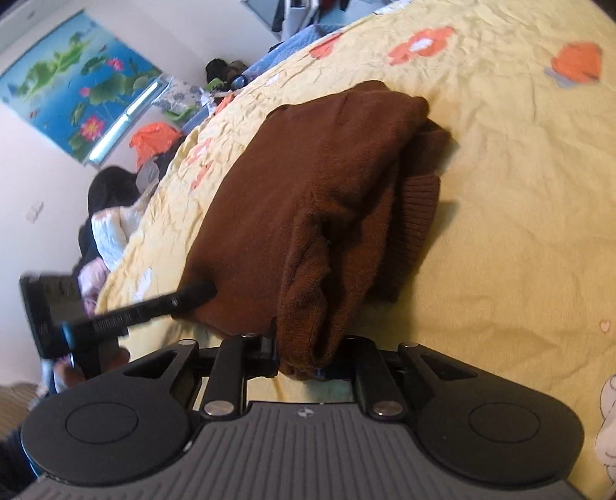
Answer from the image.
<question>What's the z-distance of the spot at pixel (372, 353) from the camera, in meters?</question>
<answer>Maybe 0.087m.</answer>
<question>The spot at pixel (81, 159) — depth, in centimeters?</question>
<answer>Around 176.7cm.</answer>
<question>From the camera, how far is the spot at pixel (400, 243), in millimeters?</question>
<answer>Looks like 148mm.</answer>
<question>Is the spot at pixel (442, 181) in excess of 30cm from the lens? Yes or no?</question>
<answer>No</answer>
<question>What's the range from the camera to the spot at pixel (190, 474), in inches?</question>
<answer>1.5in or so.</answer>
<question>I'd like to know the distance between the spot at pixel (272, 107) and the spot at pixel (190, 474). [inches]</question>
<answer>It comes to 21.0in.</answer>
